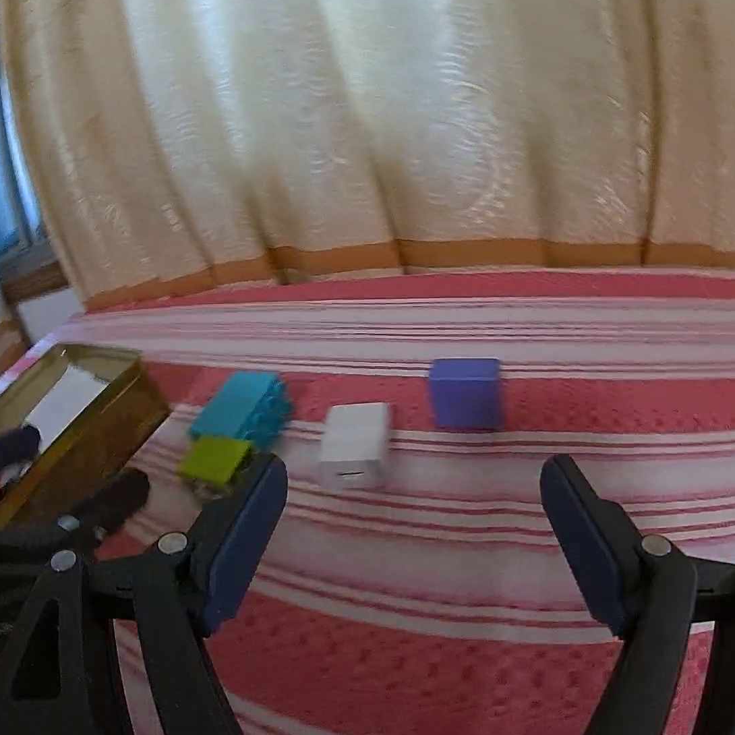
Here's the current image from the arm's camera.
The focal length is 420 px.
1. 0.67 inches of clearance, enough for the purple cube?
Nope.
